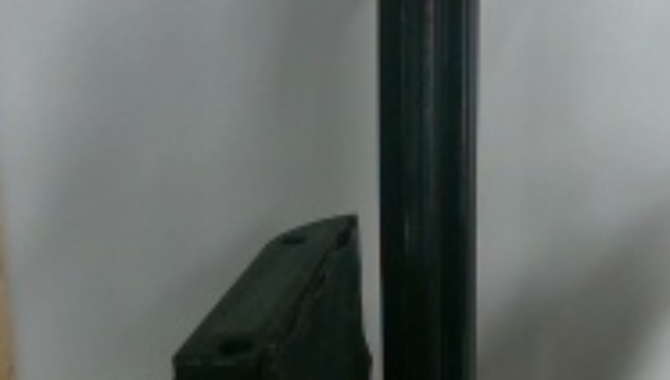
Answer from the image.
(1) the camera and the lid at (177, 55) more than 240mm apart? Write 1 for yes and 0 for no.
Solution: 0
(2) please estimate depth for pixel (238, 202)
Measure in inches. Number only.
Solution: 4.8
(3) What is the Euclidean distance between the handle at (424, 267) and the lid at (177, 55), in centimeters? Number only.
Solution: 6.8
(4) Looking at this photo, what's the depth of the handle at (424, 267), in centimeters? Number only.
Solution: 8.1
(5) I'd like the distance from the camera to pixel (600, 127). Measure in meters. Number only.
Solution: 0.126
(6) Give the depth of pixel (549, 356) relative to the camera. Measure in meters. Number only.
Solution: 0.130
